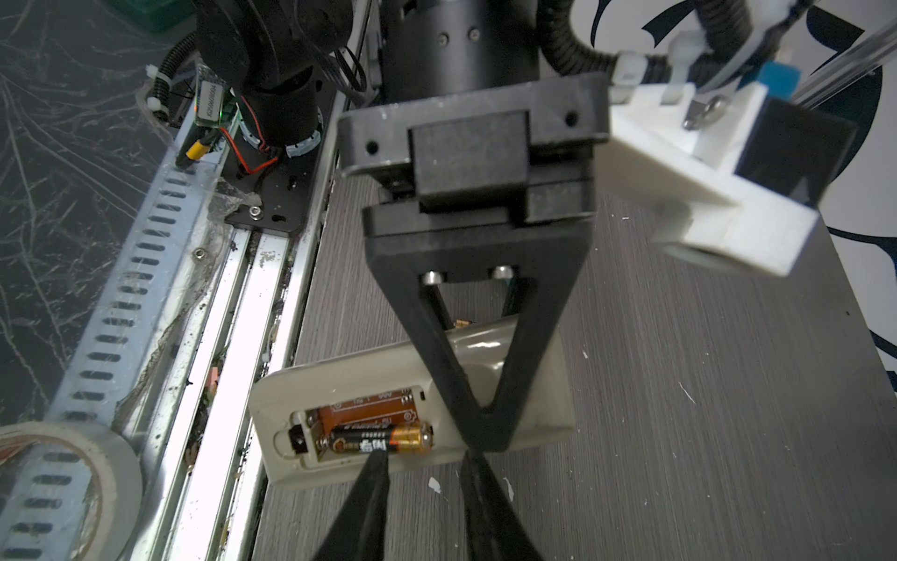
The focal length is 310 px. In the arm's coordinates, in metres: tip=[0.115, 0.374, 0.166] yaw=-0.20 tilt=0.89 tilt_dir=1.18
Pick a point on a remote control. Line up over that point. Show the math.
Remote control: pixel (369, 379)
Where the gripper would land: (408, 456)
Error right in the image ≈ -0.016 m
Error up in the image ≈ 0.025 m
Image right, in the arm's axes = (cos(yaw), sin(yaw)) = (cos(-0.20), sin(-0.20)) = (0.980, -0.199)
Image up, in the arm's axes = (-sin(yaw), cos(yaw)) = (0.199, 0.980)
Move = error right * image right + error up * image up = -0.016 * (0.980, -0.199) + 0.025 * (0.199, 0.980) = (-0.011, 0.028) m
New position = tip + move = (0.115, 0.374) + (-0.011, 0.028) = (0.104, 0.402) m
Length of the move = sqrt((-0.011)^2 + 0.028^2) = 0.030 m
Lined up before the move (within 0.02 m)? 0.030 >= 0.02, so no
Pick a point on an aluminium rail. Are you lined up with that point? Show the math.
Aluminium rail: pixel (232, 363)
Where the gripper would land: (408, 456)
Error right in the image ≈ -0.107 m
Error up in the image ≈ 0.050 m
Image right, in the arm's axes = (cos(yaw), sin(yaw)) = (cos(-0.20), sin(-0.20)) = (0.980, -0.199)
Image up, in the arm's axes = (-sin(yaw), cos(yaw)) = (0.199, 0.980)
Move = error right * image right + error up * image up = -0.107 * (0.980, -0.199) + 0.050 * (0.199, 0.980) = (-0.095, 0.070) m
New position = tip + move = (0.115, 0.374) + (-0.095, 0.070) = (0.020, 0.444) m
Length of the move = sqrt((-0.095)^2 + 0.070^2) = 0.118 m
Lined up (within 0.02 m)? 0.118 >= 0.02, so no
